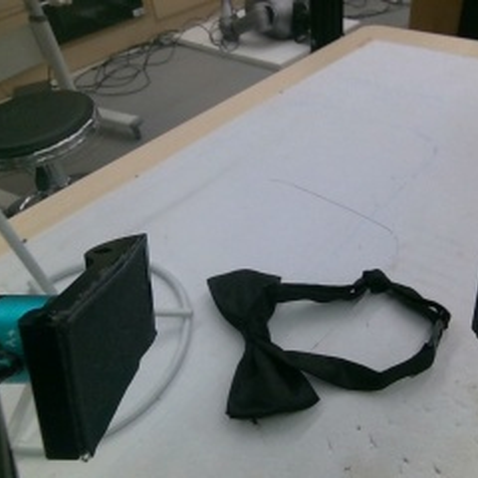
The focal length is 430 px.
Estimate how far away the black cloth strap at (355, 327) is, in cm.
23.9
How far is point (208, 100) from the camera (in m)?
2.01
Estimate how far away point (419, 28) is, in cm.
211.2
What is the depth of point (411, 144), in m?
0.40
